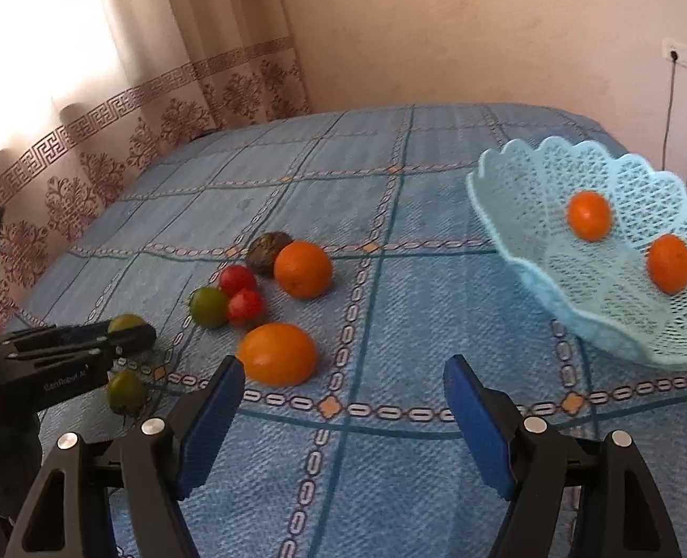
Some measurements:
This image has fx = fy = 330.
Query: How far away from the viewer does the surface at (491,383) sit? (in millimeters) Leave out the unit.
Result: 147
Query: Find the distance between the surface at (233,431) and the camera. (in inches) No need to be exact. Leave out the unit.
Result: 6
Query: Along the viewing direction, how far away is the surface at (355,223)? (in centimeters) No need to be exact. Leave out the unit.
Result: 27
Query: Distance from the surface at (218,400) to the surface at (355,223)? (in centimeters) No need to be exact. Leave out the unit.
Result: 21
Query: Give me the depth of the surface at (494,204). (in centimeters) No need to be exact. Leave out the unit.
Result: 18
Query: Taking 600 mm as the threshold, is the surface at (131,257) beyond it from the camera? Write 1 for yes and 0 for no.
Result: 0
